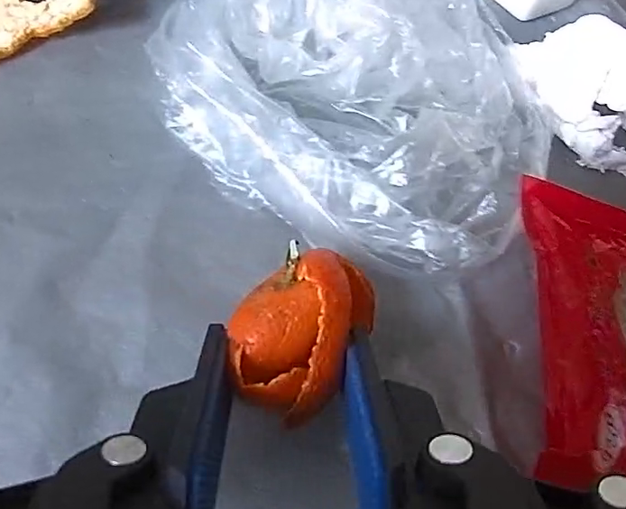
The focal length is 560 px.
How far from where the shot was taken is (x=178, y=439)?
0.274 feet

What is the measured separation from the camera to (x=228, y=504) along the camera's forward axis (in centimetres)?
11.5

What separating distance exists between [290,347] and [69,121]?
10.5cm

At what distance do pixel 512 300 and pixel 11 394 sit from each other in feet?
0.45

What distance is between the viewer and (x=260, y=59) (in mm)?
140

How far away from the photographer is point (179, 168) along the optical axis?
15.6cm

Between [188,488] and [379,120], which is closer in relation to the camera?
[188,488]

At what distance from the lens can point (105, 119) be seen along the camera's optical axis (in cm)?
16.0

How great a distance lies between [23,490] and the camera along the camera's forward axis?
7.3cm

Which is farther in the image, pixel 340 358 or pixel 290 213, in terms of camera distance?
pixel 290 213

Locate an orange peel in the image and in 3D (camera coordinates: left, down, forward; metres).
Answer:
(294,324), at (0.004, 0.014, 0.108)

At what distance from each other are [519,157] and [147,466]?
0.455ft

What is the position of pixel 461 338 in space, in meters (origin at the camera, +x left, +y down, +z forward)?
(-0.040, 0.023, 0.146)

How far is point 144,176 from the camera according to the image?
152 millimetres

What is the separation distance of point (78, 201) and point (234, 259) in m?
0.05

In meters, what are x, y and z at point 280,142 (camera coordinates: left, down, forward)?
(0.008, -0.028, 0.135)

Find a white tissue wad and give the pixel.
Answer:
(601, 89)

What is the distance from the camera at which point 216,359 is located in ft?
0.34

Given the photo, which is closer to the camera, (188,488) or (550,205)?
(188,488)

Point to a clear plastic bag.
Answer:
[348,98]
